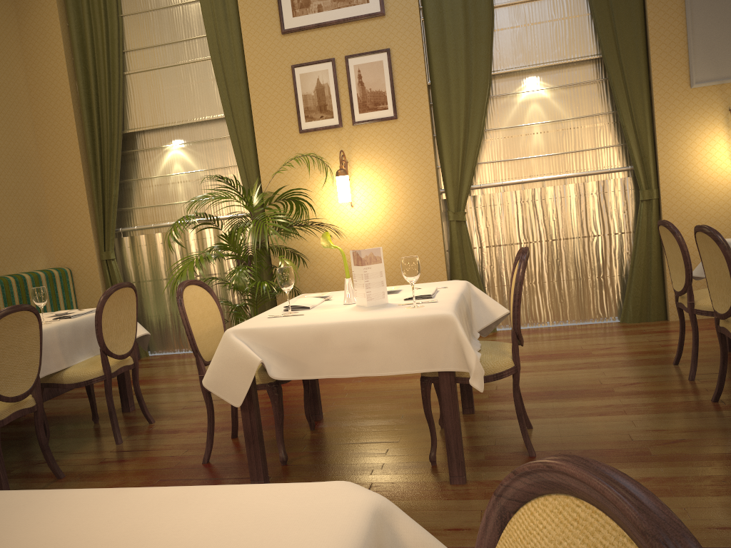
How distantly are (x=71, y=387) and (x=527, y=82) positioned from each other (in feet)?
14.4

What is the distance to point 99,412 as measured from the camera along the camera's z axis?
459cm

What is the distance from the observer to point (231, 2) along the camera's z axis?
231 inches

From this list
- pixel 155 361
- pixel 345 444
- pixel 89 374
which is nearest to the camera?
pixel 345 444

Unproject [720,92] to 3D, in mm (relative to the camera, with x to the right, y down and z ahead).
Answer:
(2864, -1465, 5106)

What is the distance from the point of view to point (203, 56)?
6116 millimetres

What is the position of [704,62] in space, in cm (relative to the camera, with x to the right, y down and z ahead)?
(273, -170, 509)

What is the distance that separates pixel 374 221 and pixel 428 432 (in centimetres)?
279

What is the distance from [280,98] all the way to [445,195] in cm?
177

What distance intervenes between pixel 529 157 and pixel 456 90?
87cm

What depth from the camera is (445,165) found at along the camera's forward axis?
5.65 m

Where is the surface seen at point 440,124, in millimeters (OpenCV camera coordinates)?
(663, -1328, 5623)

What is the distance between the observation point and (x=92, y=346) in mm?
4070

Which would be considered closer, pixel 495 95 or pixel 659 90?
pixel 659 90

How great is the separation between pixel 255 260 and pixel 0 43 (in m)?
3.38

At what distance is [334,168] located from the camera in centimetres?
583

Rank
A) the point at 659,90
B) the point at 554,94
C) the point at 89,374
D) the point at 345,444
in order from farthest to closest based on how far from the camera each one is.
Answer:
1. the point at 554,94
2. the point at 659,90
3. the point at 89,374
4. the point at 345,444

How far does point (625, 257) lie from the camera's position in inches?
219

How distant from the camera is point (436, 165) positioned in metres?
5.77

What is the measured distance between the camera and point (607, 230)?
5576 millimetres

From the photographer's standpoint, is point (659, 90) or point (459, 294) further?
point (659, 90)

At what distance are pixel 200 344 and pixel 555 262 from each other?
3.54 meters

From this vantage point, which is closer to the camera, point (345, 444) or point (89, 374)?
point (345, 444)
